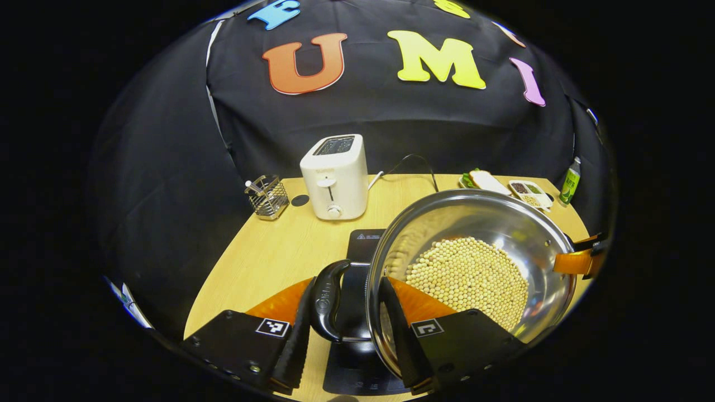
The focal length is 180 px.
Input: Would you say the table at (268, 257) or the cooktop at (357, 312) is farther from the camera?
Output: The table.
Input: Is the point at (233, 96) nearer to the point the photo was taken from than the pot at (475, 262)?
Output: Nope.
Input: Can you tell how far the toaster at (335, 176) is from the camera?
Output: 0.322m.
